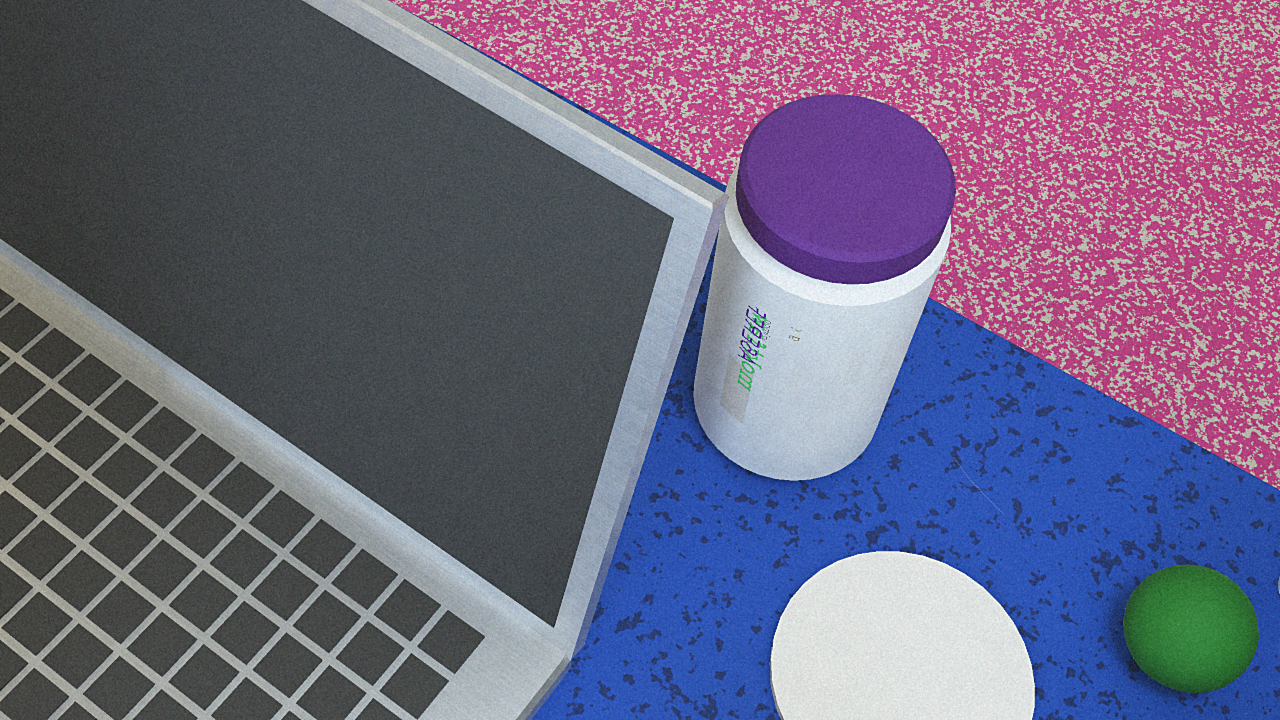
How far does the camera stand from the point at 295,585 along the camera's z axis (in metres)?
0.473

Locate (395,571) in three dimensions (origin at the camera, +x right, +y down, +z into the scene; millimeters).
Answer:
(-84, 73, 479)

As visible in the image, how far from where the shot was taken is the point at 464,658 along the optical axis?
462 mm

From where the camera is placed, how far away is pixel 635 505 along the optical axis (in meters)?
0.510

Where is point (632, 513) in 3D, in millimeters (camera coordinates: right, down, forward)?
(-3, 56, 508)

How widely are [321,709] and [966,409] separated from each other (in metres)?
0.264

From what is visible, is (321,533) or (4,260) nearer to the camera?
(321,533)

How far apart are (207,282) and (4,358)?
103mm

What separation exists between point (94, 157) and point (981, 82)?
1484mm

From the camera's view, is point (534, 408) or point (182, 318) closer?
point (534, 408)

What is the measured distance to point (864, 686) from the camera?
0.474 meters

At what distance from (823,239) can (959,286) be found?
1.246 metres

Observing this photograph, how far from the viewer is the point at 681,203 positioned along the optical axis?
33.8 centimetres

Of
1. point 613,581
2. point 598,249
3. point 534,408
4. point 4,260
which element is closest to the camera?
point 598,249

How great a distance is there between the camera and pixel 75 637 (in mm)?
459

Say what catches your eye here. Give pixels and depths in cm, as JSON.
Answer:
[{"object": "jar", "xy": [819, 282], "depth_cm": 41.6}]

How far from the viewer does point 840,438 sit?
49.1 cm

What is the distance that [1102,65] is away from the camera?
1.812 metres
